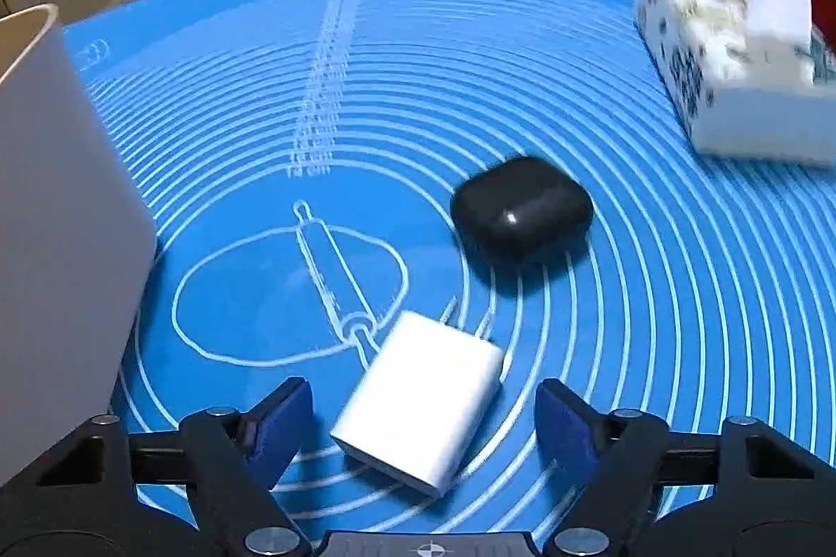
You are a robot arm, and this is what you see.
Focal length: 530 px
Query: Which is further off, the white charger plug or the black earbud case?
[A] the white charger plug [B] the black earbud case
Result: B
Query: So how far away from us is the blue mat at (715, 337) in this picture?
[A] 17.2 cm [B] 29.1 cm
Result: A
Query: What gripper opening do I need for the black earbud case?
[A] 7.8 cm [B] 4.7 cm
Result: B
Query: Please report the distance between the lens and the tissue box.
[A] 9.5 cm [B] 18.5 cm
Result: B
